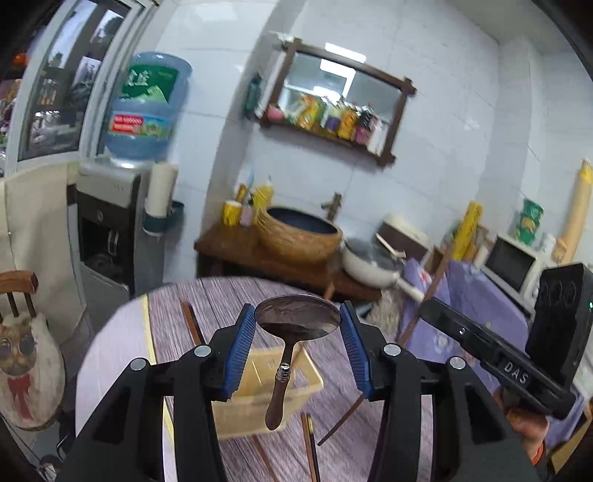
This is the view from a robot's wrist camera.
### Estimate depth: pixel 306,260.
90.4 centimeters

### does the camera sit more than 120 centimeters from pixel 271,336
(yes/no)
No

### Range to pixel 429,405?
38.7 centimeters

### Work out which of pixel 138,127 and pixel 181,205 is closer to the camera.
Pixel 138,127

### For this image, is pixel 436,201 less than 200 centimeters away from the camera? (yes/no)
Yes

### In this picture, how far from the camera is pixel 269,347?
46.8 centimeters

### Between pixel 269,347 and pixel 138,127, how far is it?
74.5 centimeters

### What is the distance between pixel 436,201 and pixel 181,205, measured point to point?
137.5 centimeters

